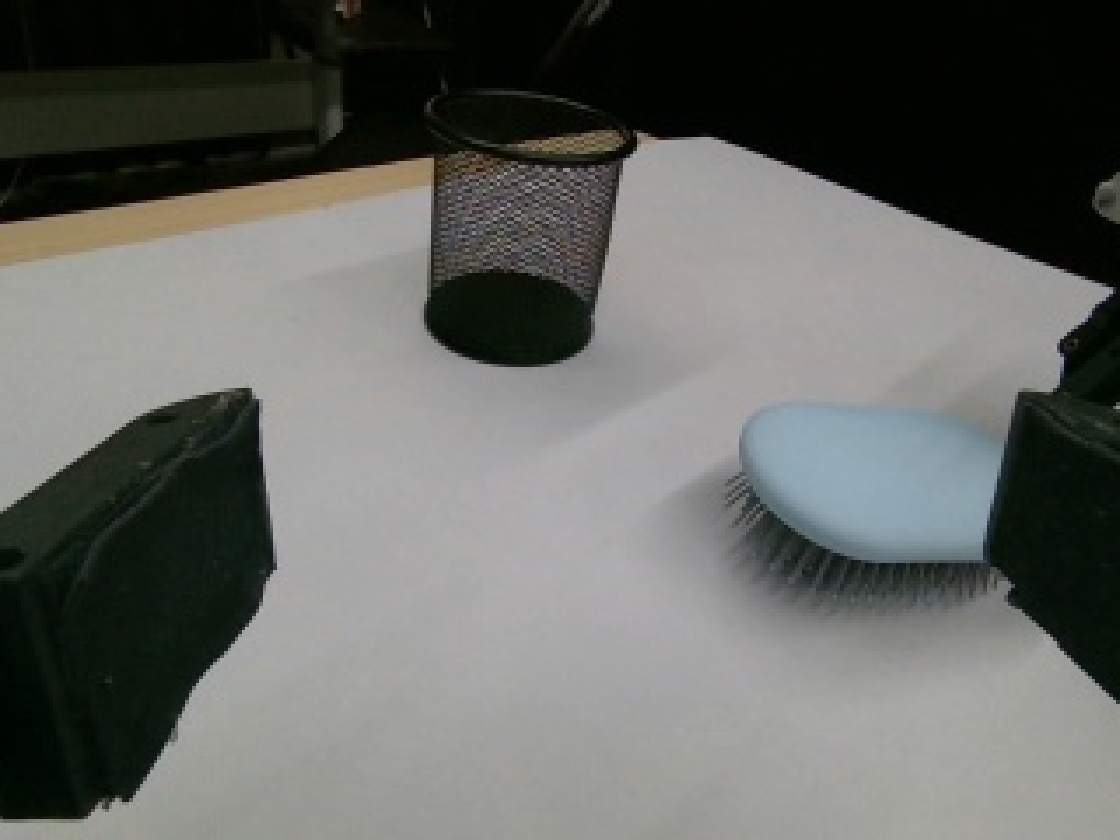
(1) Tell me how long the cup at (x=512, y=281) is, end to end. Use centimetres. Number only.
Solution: 12.9
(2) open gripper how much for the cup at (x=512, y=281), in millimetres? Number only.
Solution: 76
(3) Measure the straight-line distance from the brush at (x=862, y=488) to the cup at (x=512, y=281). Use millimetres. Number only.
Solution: 163
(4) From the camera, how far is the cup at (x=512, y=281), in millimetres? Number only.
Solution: 322
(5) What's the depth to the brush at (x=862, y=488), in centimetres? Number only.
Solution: 24.9
